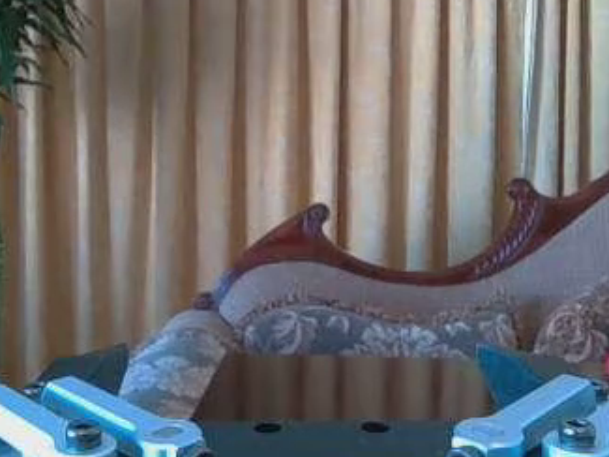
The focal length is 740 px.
distance camera to the spot at pixel (x=257, y=2) = 256 cm
closest to lens, the spot at pixel (x=426, y=66) or the spot at pixel (x=467, y=377) = the spot at pixel (x=467, y=377)
viewer distance to the spot at pixel (x=306, y=75) = 259 cm
